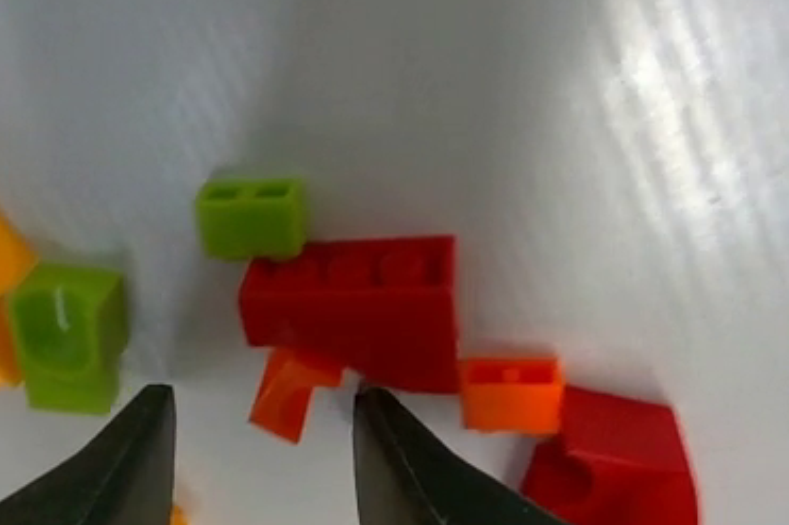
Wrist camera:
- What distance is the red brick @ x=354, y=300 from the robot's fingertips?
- Around 0.034 meters
